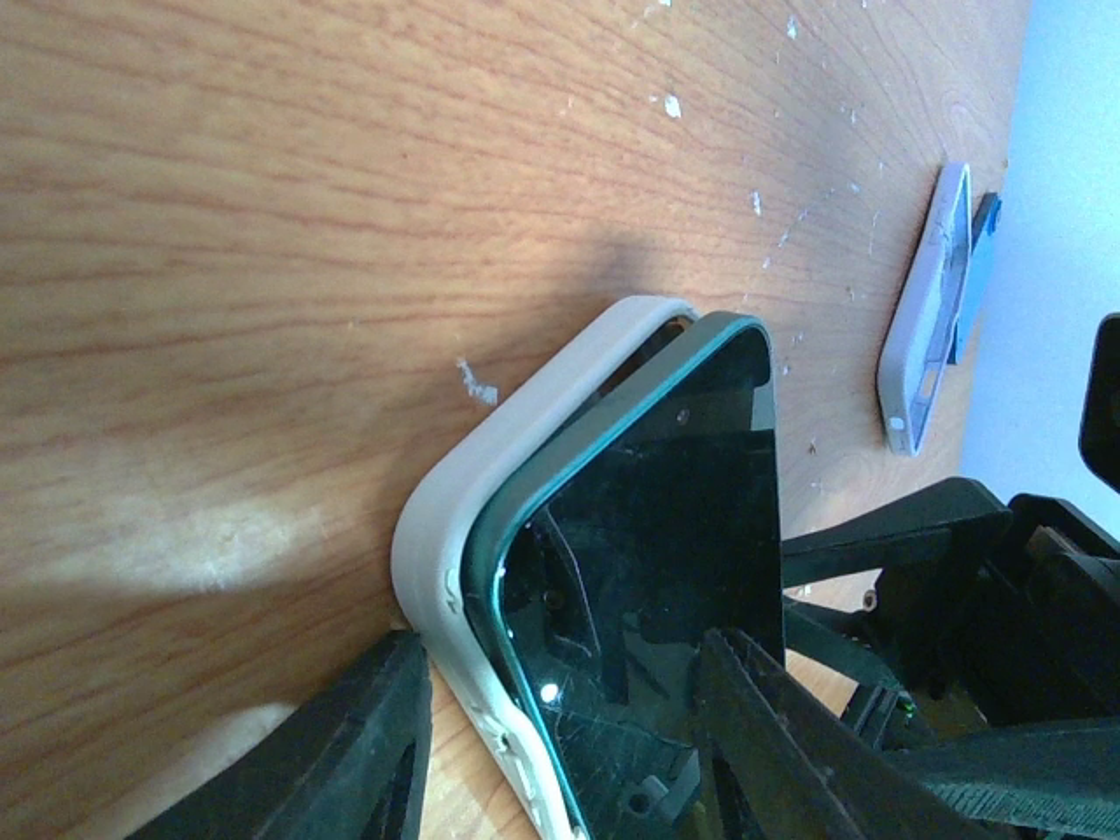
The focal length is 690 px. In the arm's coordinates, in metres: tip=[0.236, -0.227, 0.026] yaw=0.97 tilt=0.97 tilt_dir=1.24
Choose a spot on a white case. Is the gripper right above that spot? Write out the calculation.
White case: at (441, 511)
Where the gripper would land: (545, 665)
Offset right in the picture ≈ -0.011 m
Offset up in the picture ≈ 0.024 m
Picture right, in the arm's axes = (cos(yaw), sin(yaw)) = (cos(0.97), sin(0.97)) = (0.565, 0.825)
Picture up, in the arm's axes = (-sin(yaw), cos(yaw)) = (-0.825, 0.565)
Move = offset right · picture right + offset up · picture up = -0.011 · (0.565, 0.825) + 0.024 · (-0.825, 0.565) = (-0.026, 0.004) m
Goal = tip + move = (0.236, -0.227) + (-0.026, 0.004) = (0.210, -0.223) m
Distance to move = √((-0.026)² + 0.004²) = 0.026 m
Lined up (within 0.02 m)? 0.026 ≥ 0.02, so no
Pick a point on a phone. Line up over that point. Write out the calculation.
Phone: at (632, 538)
Where the gripper would land: (545, 665)
Offset right in the picture ≈ 0.016 m
Offset up in the picture ≈ 0.015 m
Picture right, in the arm's axes = (cos(yaw), sin(yaw)) = (cos(0.97), sin(0.97)) = (0.565, 0.825)
Picture up, in the arm's axes = (-sin(yaw), cos(yaw)) = (-0.825, 0.565)
Move = offset right · picture right + offset up · picture up = 0.016 · (0.565, 0.825) + 0.015 · (-0.825, 0.565) = (-0.003, 0.022) m
Goal = tip + move = (0.236, -0.227) + (-0.003, 0.022) = (0.233, -0.205) m
Distance to move = √((-0.003)² + 0.022²) = 0.022 m
Lined up before moving (within 0.02 m)? 0.022 ≥ 0.02, so no
